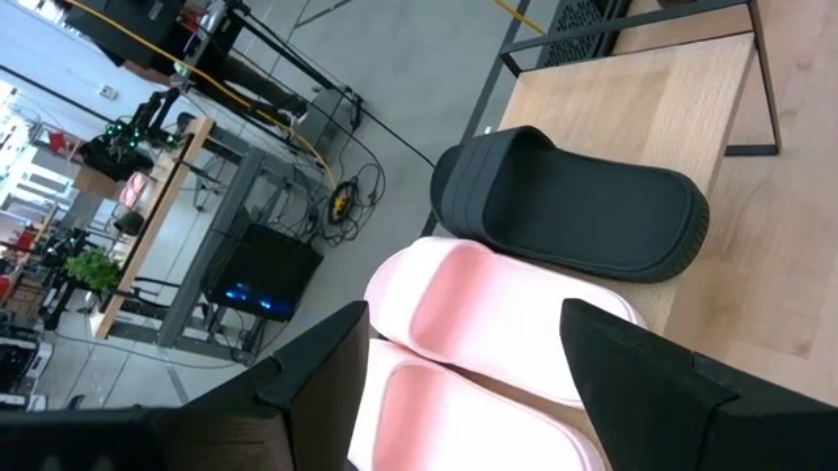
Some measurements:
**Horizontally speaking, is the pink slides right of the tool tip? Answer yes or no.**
yes

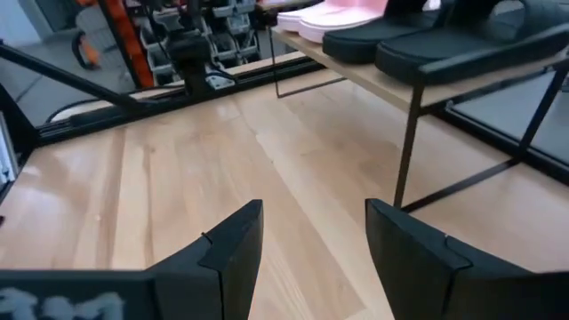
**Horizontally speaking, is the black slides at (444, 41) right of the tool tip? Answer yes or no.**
yes

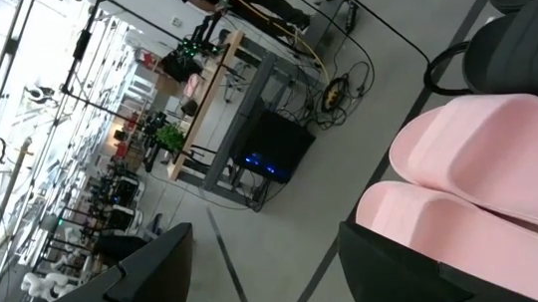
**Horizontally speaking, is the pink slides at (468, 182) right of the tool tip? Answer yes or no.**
yes

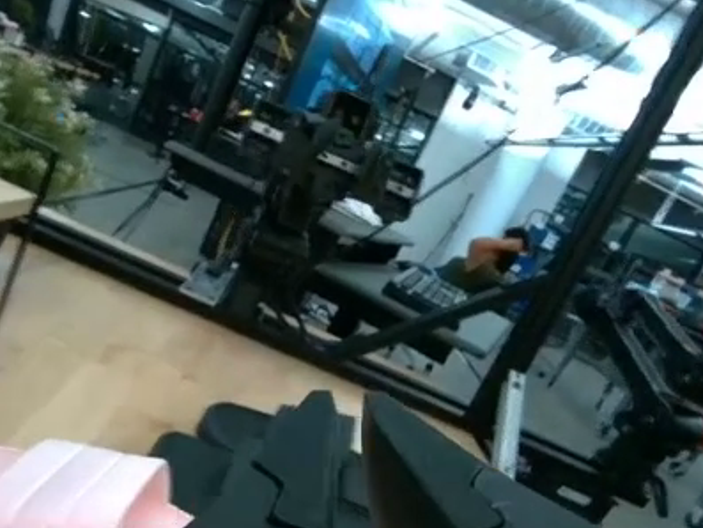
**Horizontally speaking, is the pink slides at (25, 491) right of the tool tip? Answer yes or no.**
no

